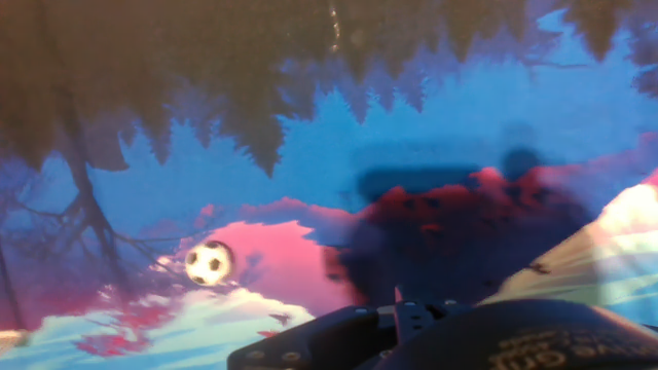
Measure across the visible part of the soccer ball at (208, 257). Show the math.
Real size ≈ 3.5 cm
Edge pixels: (206, 242), (213, 285)
Size in the image = sqrt((213 - 206)^2 + (285 - 242)^2) = 44 px
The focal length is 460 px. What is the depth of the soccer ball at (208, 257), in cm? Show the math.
Depth = focal length * real size / size in the image = 460 * 3.5 / 44 = 36.6 cm
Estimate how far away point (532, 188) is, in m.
0.387
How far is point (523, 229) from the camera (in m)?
0.393
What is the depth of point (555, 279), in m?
0.400
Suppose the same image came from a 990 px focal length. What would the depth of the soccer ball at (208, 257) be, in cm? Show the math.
Depth = focal length * real size / size in the image = 990 * 3.5 / 44 = 78.8 cm
